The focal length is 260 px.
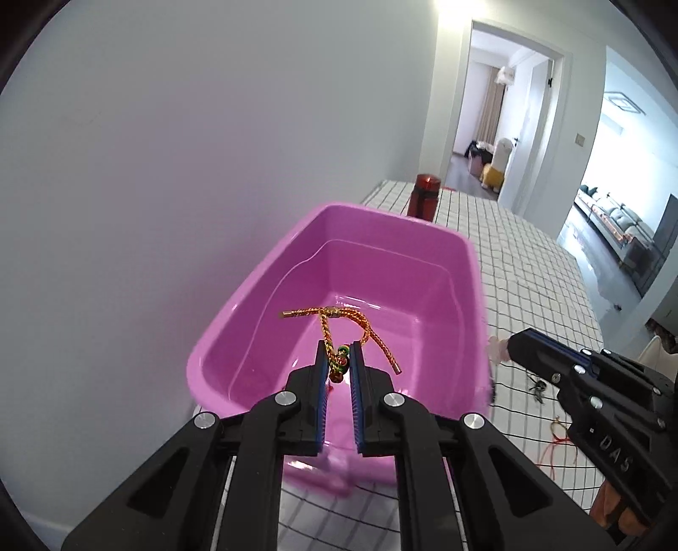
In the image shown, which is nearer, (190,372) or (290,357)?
(190,372)

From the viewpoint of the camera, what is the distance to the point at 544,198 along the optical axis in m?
1.60

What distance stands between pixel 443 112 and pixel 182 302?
85.27 inches

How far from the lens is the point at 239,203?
0.31 meters

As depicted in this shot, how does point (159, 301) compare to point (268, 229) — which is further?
point (268, 229)

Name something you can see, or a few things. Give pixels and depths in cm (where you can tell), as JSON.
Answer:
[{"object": "pink tub", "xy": [470, 254], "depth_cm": 32.6}, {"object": "gold cord bracelet", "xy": [339, 328]}]

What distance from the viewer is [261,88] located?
0.25 metres

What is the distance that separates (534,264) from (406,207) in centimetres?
48.0

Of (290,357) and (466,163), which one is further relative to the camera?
(466,163)

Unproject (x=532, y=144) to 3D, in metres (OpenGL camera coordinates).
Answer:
(1.713, 1.237, -1.574)

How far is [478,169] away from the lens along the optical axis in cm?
365.3

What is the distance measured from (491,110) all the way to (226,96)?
19.240 feet

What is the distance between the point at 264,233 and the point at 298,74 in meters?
0.26

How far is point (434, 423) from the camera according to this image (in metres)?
0.07

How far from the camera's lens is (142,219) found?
0.600 ft

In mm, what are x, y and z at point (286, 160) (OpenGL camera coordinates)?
(-82, 191, -366)

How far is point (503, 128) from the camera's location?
351.6 centimetres

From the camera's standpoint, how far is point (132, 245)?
0.18 m
